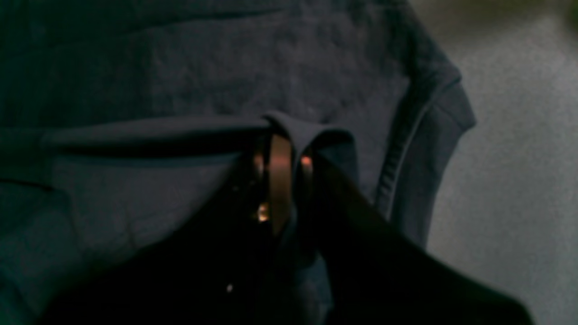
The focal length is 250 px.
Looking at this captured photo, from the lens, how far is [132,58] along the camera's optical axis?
0.155 m

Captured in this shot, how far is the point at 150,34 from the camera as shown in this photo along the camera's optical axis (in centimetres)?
15.3

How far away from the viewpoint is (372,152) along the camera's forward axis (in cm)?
12.4

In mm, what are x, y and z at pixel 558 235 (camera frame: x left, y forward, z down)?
(-131, 118, 35)

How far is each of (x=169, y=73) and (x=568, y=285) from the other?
236 mm

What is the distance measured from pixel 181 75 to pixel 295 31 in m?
0.072

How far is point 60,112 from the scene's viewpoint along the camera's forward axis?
0.161 meters

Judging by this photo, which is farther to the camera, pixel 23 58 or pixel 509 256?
pixel 23 58

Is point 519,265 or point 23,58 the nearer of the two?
point 519,265

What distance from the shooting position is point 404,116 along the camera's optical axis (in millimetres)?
123

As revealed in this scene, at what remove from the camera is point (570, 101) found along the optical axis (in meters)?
0.124

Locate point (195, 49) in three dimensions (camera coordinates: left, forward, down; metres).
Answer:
(0.056, 0.147, -0.068)

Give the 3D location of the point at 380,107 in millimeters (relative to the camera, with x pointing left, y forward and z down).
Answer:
(-47, 127, -29)

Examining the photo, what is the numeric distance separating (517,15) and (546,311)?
15.3cm

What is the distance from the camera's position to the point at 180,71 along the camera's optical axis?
147 mm

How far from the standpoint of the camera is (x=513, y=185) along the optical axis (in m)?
0.124

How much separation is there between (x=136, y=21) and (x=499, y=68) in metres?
0.215

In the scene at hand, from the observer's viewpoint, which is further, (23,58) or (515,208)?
(23,58)

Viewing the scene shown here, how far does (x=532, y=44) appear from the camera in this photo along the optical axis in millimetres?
130

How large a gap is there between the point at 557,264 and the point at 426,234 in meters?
0.063

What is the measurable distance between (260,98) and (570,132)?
0.524ft
